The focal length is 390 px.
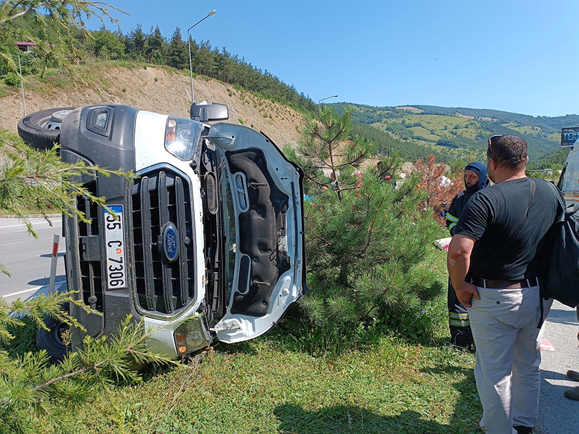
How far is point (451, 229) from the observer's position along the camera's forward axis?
3865 mm

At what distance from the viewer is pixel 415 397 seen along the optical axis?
10.4 feet

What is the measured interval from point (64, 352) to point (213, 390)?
1357 millimetres

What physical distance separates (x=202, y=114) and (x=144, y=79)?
51.0 metres

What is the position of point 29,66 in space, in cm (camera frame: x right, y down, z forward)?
(-119, -69, 176)

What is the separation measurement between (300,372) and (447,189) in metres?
7.97

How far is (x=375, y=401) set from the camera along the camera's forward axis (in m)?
3.06

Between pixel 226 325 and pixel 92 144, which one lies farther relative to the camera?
pixel 226 325

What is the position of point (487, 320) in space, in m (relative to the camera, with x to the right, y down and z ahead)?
(1.27, 0.66, 2.48)

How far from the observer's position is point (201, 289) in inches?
126

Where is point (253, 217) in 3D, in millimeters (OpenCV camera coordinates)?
(-352, 3, 3791)

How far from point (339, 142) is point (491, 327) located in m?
2.64

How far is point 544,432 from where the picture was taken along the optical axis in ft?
9.07

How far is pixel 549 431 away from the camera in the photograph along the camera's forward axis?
2.79 meters

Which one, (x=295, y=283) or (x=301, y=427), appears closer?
(x=301, y=427)

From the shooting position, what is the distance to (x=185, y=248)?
312cm

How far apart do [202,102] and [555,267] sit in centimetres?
375

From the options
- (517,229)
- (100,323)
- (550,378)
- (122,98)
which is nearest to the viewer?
(517,229)

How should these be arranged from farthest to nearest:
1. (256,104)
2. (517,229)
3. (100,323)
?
(256,104)
(100,323)
(517,229)

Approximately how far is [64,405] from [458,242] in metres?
2.19

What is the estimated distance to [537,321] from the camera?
97.0 inches

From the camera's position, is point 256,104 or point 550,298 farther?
point 256,104

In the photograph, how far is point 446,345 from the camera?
13.3 feet
